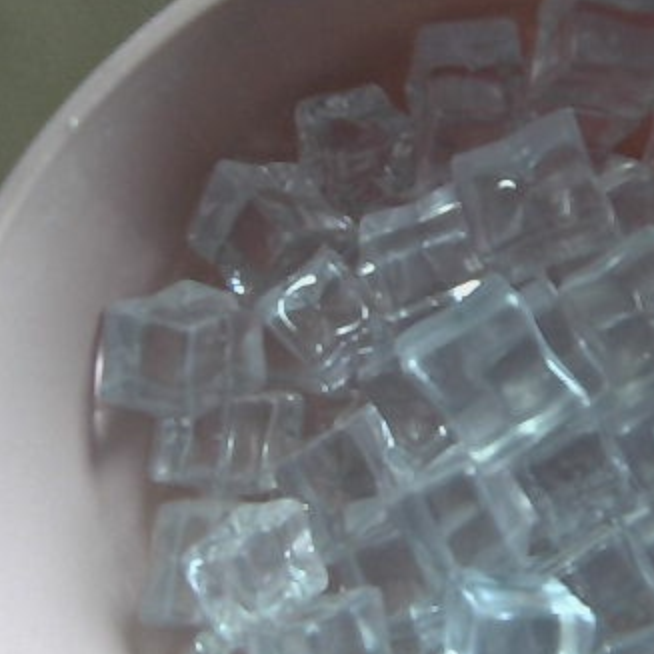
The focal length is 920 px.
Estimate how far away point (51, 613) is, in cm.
16.1
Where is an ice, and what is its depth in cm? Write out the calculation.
Position in the image: (517, 631)
Edges: (444, 632), (590, 641)
Apparent size = √((590 - 444)² + (641 - 632)²) = 146 px
Real size ≈ 2.6 cm
Depth = focal length × real size / apparent size = 920 × 2.6 / 146 = 16.4 cm
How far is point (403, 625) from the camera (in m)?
0.175
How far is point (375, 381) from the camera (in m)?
0.179
